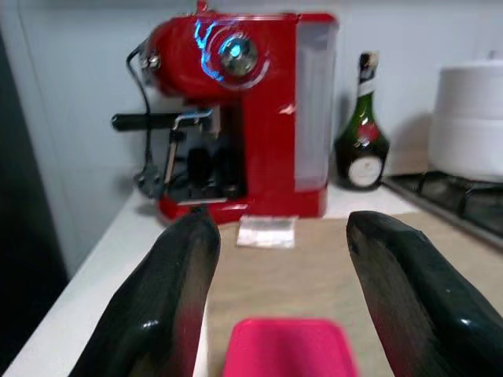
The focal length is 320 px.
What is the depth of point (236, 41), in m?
0.37
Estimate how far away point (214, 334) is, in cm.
26.5
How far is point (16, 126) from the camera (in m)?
0.52
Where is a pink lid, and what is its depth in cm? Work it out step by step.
Position in the image: (286, 345)
Opposite edges: (228, 347), (350, 347)
Apparent size = 350 − 228 = 122 px
Actual size ≈ 6.3 cm
Distance = focal length × actual size / apparent size = 320 × 6.3 / 122 = 16.5 cm
